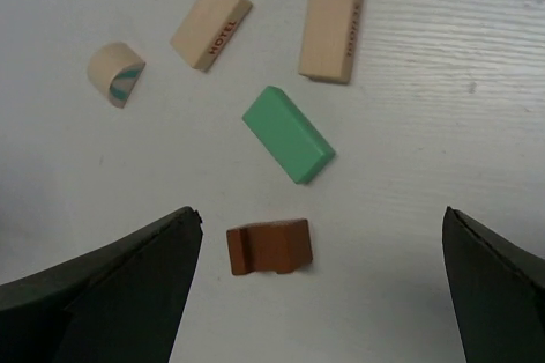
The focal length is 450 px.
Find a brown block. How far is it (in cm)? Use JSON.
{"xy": [276, 246], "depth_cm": 27.9}
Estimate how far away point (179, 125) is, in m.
0.335
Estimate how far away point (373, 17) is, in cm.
27.3
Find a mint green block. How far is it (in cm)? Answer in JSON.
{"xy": [276, 121], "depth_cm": 28.7}
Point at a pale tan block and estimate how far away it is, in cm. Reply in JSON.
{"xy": [219, 9], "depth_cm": 30.0}
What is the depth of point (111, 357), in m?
0.092
